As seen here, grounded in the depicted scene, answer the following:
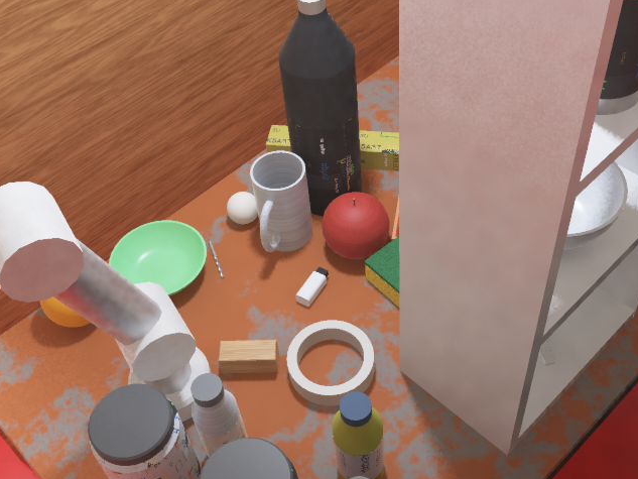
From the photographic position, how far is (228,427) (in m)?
0.812

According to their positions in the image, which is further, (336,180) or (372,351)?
(336,180)

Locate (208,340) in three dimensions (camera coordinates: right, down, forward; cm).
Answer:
(-13.2, 12.0, 99.0)

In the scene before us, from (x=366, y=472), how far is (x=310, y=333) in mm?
187

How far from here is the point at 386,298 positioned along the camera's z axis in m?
1.009

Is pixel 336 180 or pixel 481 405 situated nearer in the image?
pixel 481 405

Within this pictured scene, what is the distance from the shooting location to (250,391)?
941 mm

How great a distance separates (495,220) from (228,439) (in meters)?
0.363

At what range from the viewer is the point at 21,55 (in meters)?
1.201

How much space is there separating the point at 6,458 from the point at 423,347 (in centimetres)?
117.9

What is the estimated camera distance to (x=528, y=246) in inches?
24.69

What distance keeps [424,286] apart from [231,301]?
0.319 meters

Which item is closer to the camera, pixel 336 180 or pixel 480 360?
pixel 480 360

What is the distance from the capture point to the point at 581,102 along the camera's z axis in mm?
503

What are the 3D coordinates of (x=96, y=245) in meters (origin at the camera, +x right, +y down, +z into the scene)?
(-0.407, 0.011, 1.519)

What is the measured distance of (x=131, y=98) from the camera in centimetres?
139.1

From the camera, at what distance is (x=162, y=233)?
1080mm
